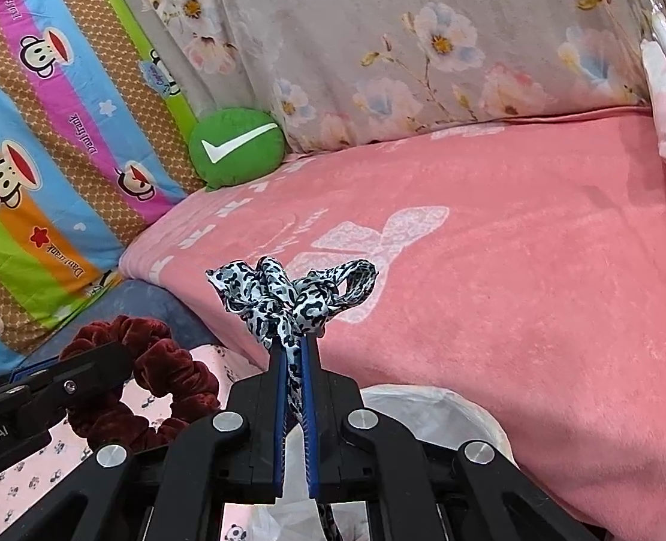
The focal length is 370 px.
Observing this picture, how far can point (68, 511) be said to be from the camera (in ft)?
0.144

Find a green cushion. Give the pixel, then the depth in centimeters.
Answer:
[235,146], 120.1 centimeters

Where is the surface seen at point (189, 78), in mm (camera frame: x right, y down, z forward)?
(-504, -698, 1143)

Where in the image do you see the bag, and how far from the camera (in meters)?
[418, 414], 0.370 meters

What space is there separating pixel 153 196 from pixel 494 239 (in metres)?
1.092

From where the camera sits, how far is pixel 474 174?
62.4 centimetres

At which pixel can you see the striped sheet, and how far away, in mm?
(11, 157), 732 mm

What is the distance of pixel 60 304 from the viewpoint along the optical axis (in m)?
0.928

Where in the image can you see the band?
(292, 295)

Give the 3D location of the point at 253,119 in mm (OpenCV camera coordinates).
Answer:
(-272, -535, 1220)

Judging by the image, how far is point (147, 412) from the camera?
0.485 metres

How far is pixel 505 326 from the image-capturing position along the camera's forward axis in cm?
34.6

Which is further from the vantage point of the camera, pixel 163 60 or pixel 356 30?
pixel 163 60

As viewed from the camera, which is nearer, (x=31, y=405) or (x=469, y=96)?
(x=31, y=405)

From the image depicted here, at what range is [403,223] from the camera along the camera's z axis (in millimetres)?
585

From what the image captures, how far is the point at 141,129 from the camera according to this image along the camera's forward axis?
42.26 inches

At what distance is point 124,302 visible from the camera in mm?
923

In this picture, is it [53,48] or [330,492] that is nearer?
[330,492]

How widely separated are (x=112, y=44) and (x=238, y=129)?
1.850 ft

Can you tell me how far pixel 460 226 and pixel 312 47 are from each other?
70.4 cm

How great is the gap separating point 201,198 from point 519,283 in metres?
1.121
